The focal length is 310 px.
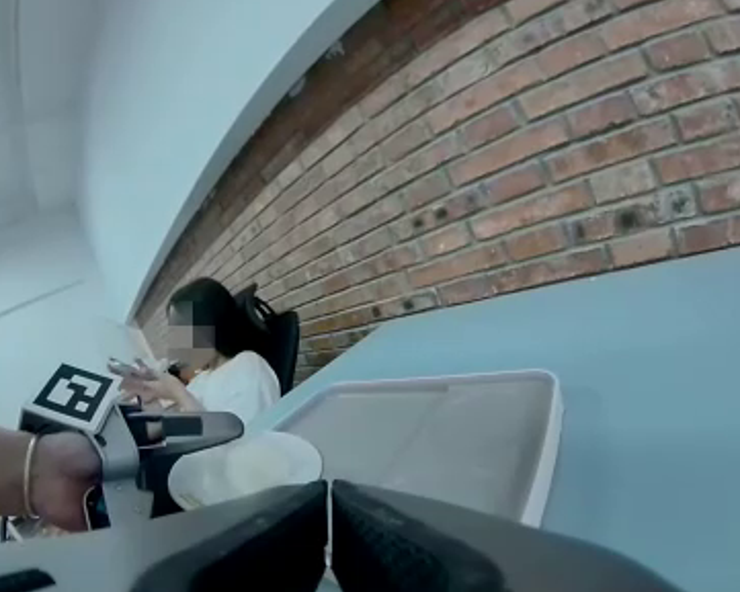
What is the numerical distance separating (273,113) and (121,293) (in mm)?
2488

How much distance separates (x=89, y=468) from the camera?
15.3 centimetres

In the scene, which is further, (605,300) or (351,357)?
(351,357)

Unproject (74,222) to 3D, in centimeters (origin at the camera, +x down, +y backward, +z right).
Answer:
(-93.5, -259.9, -330.7)

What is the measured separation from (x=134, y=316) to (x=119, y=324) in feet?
1.28

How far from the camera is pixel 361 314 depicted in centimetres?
91.8

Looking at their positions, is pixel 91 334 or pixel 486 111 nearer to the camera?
pixel 486 111

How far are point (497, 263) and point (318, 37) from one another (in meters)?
0.63

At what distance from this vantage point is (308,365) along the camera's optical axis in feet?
3.82

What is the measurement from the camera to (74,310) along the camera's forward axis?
2.46 metres

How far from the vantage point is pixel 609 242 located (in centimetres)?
50.1

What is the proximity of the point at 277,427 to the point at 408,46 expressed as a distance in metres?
0.77

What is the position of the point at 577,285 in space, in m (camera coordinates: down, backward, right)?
(-0.024, -0.523, 0.379)

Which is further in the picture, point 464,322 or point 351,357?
point 351,357

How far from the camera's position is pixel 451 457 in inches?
8.80

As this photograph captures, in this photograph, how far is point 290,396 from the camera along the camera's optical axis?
56.4 centimetres

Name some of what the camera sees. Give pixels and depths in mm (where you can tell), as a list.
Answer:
- bowl (244, 468)
- grey two-compartment tray (449, 429): 260 mm

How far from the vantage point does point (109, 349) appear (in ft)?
8.68
